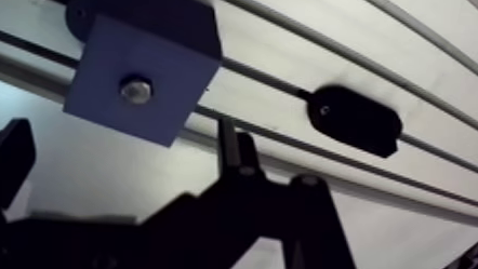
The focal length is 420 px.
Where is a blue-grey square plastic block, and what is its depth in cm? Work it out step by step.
Pixel: (151, 43)
Edges: (88, 39), (209, 81)
Span in the image = √((209 − 88)² + (81 − 39)²) = 128 px
Physical span ≈ 7.3 cm
Depth = focal length × physical span / span in the image = 420 × 7.3 / 128 = 24.0 cm
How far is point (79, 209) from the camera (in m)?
0.400
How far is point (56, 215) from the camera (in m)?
0.402
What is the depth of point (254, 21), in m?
0.296
